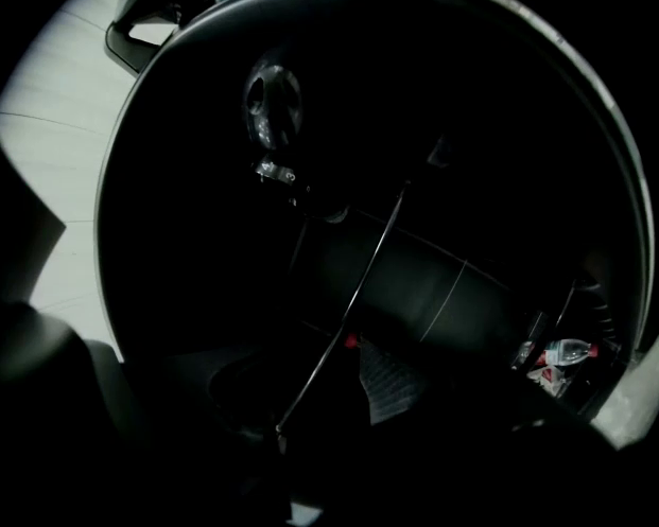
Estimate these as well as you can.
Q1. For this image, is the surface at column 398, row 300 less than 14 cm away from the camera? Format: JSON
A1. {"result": false}

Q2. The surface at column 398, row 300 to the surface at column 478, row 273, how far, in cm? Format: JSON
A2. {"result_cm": 18.0}

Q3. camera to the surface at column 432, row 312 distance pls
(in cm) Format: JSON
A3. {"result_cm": 28.7}

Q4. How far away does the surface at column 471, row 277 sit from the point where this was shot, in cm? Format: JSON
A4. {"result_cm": 26.1}

